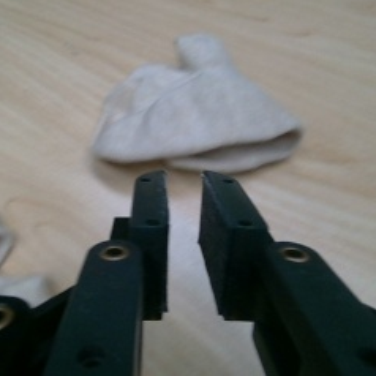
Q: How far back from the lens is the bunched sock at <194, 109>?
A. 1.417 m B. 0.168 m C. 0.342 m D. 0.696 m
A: B
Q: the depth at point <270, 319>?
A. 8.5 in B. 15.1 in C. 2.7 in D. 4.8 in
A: C
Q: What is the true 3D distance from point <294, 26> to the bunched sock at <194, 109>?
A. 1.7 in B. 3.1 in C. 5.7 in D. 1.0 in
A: C
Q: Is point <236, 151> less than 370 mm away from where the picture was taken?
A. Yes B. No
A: A
